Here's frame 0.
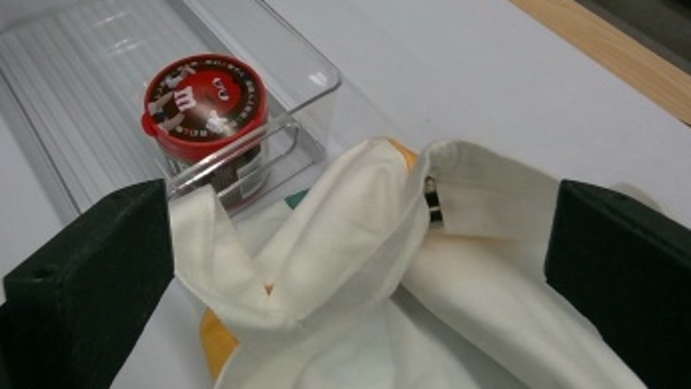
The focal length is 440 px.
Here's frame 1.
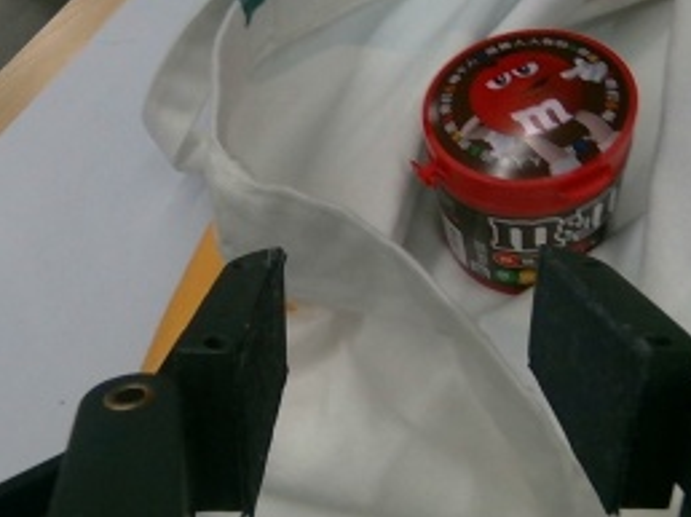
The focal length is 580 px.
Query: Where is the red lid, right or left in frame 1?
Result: right
